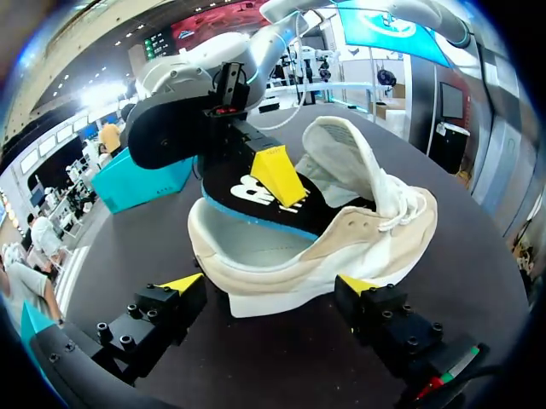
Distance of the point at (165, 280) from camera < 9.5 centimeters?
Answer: no
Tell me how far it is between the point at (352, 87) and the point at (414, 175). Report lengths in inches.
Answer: Looks like 86.6 inches.
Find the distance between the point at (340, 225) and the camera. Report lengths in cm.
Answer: I'd estimate 10.7 centimeters.
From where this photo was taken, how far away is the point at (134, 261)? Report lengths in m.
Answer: Around 0.257 meters.
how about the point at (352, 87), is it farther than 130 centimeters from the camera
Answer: yes
